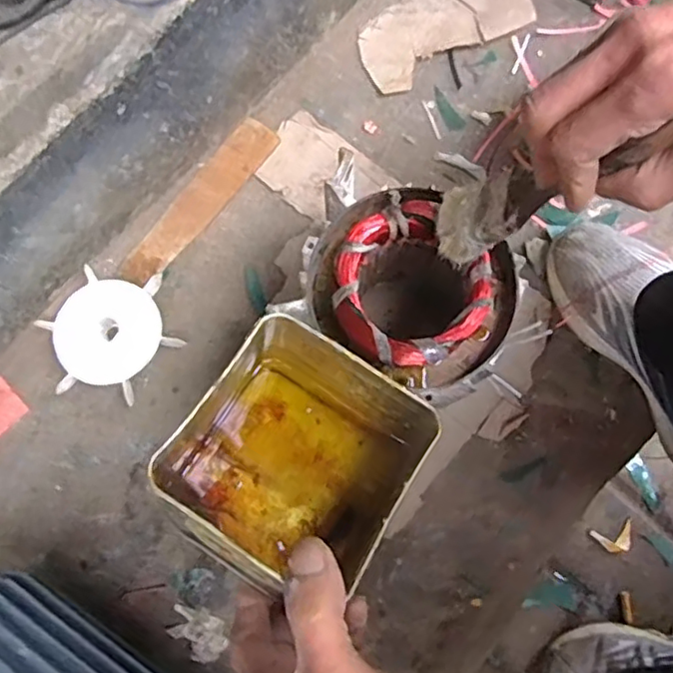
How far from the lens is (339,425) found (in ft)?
1.28

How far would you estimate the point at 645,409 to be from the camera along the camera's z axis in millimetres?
579

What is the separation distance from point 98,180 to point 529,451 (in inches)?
18.47

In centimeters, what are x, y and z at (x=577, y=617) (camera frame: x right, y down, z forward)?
(27.8, 32.4, 70.4)

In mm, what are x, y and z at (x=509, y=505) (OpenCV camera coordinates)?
(164, 160, 579)

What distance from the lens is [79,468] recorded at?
1.884 ft

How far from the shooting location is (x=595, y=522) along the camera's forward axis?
729 mm

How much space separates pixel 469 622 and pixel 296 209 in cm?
43.5

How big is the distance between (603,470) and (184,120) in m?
0.52

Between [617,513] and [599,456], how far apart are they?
19.6cm

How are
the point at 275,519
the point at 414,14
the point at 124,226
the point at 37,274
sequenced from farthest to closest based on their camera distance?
1. the point at 414,14
2. the point at 124,226
3. the point at 37,274
4. the point at 275,519

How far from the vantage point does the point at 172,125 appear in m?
0.56

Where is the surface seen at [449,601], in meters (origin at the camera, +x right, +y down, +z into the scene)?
(0.104, 0.244, 0.562)

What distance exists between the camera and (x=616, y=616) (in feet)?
2.31

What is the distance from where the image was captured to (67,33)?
1.566 ft

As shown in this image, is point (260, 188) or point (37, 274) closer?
point (37, 274)

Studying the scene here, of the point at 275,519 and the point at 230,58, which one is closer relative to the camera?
the point at 275,519

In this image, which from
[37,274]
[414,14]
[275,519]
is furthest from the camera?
[414,14]

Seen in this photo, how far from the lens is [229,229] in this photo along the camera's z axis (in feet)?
2.05

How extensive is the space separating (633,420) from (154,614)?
0.48m

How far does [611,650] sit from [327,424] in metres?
0.49

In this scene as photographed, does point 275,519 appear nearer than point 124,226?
Yes

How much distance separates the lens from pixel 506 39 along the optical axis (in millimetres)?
663
